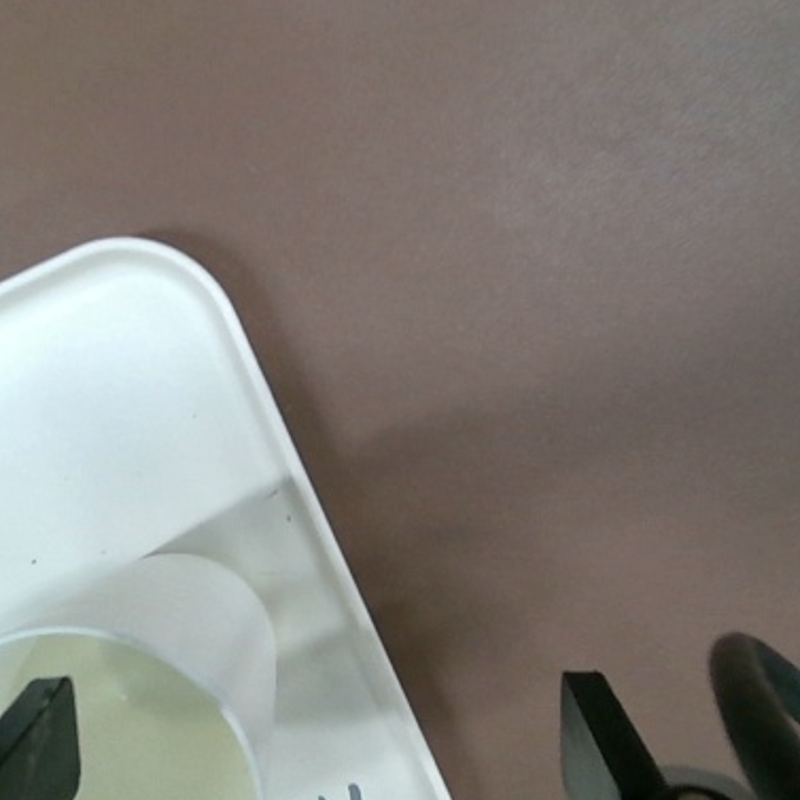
Operator: Forward gap along the approach axis between gripper tips and the tray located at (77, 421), in cm?
Robot: 8.0 centimetres.
Operator: In the camera's picture, would you move the gripper up or down to point at the tray?
Robot: Up.
Operator: For a straight-on approach to the cup, what lateral and vertical repositioning does the gripper need first, in cm?
Robot: Left 3.1 centimetres / up 0.7 centimetres.
Operator: lateral offset of the tray from the end effector's fingertips. [cm]
Robot: Left 7.4 centimetres.
